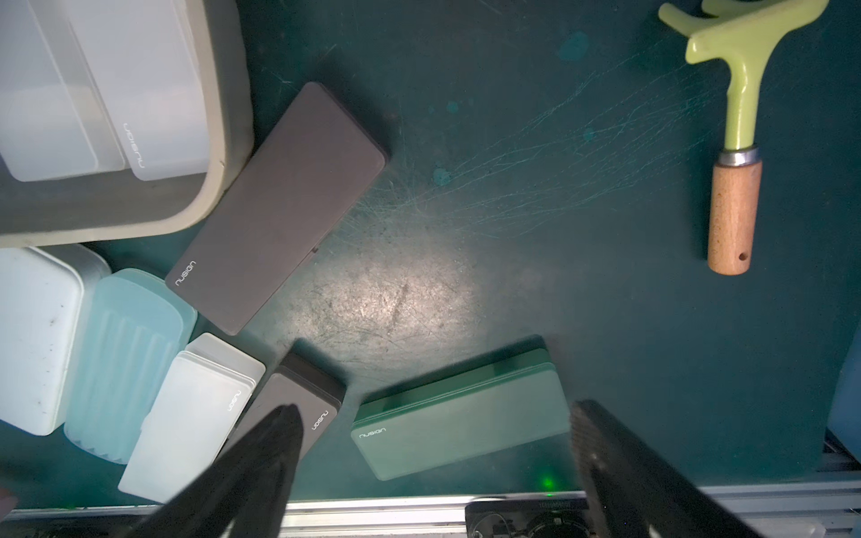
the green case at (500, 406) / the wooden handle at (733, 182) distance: 0.230 metres
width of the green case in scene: 0.077 metres
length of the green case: 0.195 metres
